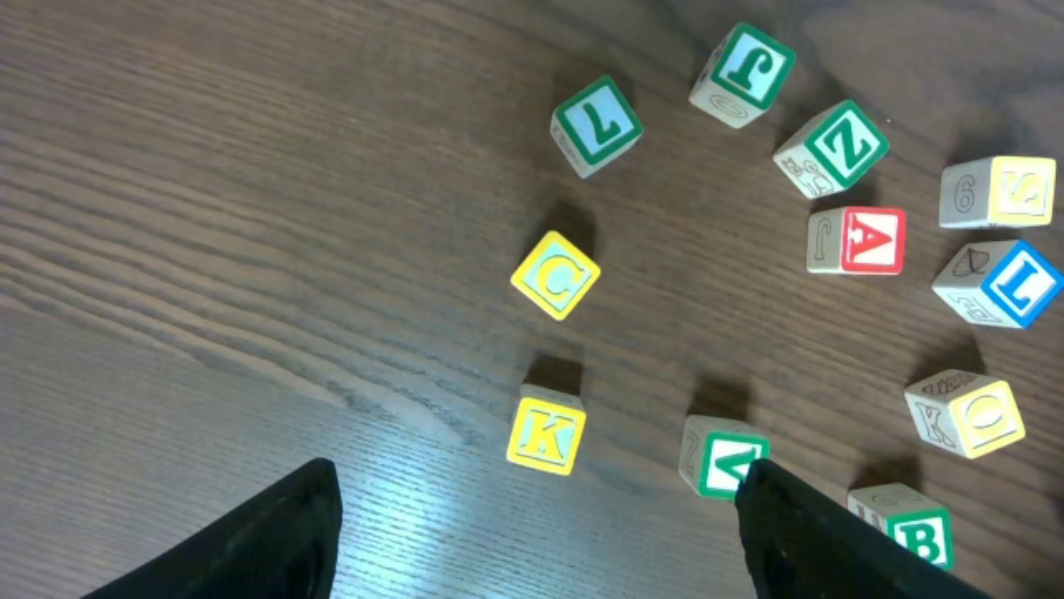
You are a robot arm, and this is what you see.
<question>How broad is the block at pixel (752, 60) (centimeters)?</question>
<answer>3.3 cm, roughly.</answer>
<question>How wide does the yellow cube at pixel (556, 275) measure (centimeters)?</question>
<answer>It's about 2.9 cm across.</answer>
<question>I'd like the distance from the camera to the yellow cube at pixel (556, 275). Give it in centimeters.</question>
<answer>Close to 23.8 cm.</answer>
